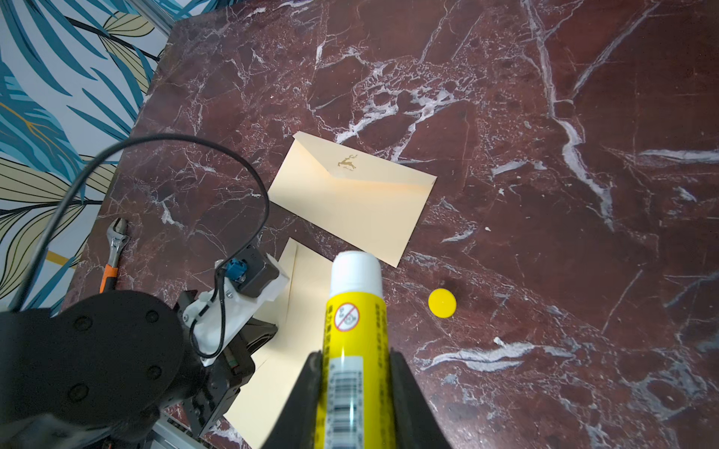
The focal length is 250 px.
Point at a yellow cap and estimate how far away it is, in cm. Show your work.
Pixel: (443, 303)
Edge pixels: (428, 303), (456, 303)
Apparent size = 456 - 428 = 28 px
Real size ≈ 2.5 cm
Depth = focal length * real size / apparent size = 250 * 2.5 / 28 = 22.3 cm
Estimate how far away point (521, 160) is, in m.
0.268
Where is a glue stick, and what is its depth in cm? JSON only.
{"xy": [355, 410], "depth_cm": 6.8}
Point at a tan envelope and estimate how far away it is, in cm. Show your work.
Pixel: (360, 195)
Edge pixels: (331, 232), (366, 153)
Apparent size = sqrt((366 - 331)^2 + (232 - 153)^2) = 86 px
Real size ≈ 10.7 cm
Depth = focal length * real size / apparent size = 250 * 10.7 / 86 = 31.1 cm
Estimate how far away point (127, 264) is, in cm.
45.9
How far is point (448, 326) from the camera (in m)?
0.254
